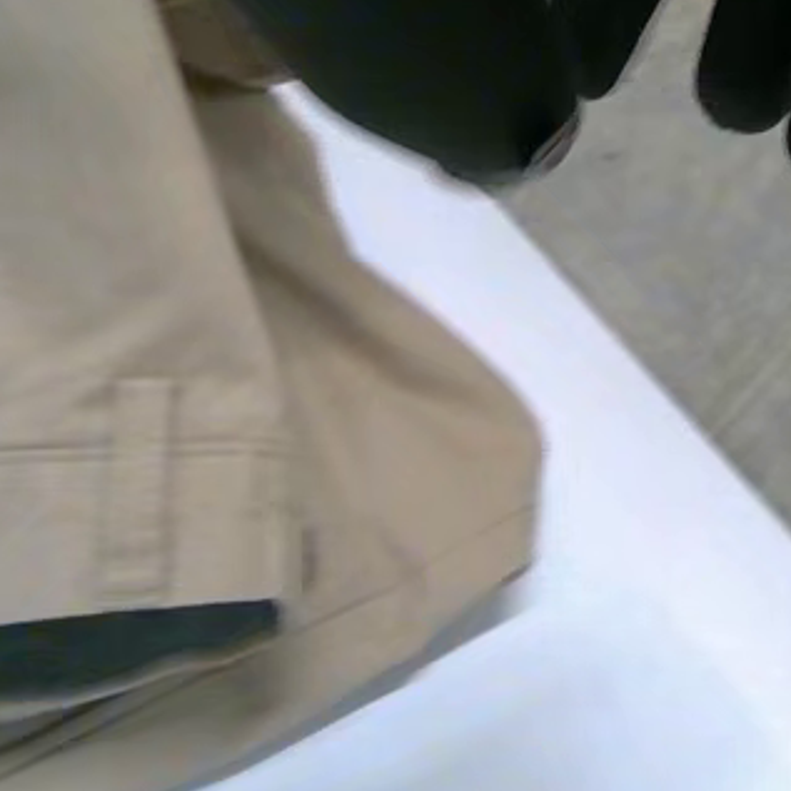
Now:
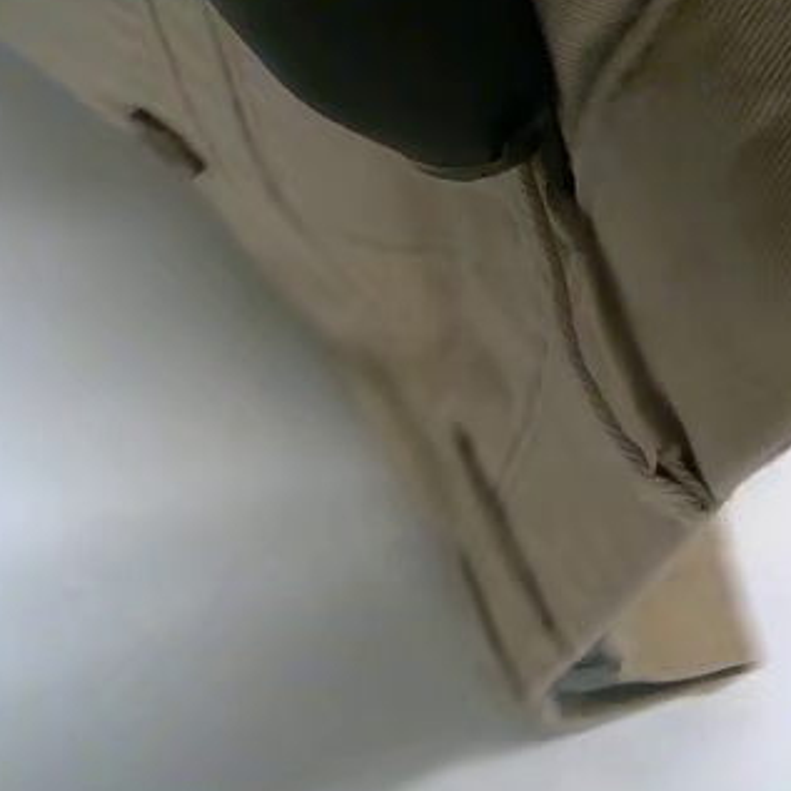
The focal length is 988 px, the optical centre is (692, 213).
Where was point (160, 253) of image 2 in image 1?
out of view
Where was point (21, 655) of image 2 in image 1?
out of view
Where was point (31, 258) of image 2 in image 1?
out of view
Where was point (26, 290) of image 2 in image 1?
out of view
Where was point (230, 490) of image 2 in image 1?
out of view
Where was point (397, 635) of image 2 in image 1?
out of view
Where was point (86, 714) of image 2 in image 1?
out of view
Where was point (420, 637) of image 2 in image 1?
out of view
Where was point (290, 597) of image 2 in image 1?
out of view
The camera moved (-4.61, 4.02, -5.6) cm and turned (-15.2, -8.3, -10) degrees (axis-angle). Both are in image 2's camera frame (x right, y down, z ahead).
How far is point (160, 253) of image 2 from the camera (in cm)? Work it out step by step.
In image 1: out of view, so can't triangulate
Depth ≈ 32.7 cm
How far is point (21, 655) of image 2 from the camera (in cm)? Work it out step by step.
In image 1: out of view, so can't triangulate
Depth ≈ 24.3 cm
